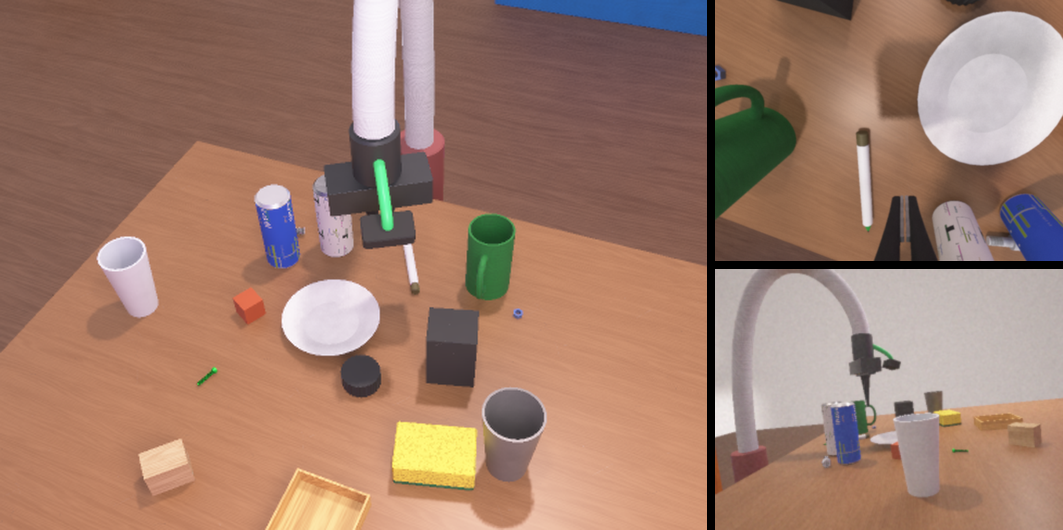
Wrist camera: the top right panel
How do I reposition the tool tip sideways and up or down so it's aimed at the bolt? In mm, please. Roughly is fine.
Right by 134 mm, down by 144 mm

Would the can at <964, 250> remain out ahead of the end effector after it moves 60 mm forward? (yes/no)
No

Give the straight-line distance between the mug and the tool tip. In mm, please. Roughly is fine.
About 132 mm

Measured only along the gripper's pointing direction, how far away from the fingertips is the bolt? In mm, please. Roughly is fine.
About 93 mm

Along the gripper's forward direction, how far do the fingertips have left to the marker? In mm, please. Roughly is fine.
About 93 mm

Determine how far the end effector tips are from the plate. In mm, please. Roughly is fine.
About 146 mm

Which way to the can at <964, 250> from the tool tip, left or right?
Right

